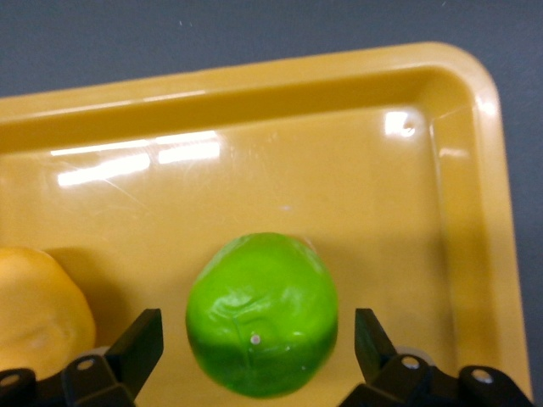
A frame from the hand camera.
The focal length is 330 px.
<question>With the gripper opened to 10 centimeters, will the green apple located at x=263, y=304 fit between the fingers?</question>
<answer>yes</answer>
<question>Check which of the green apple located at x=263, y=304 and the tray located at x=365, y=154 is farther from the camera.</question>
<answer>tray</answer>
